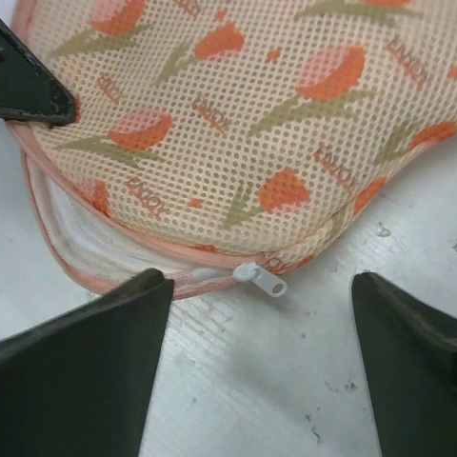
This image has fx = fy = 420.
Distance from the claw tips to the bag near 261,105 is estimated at 75 millimetres.
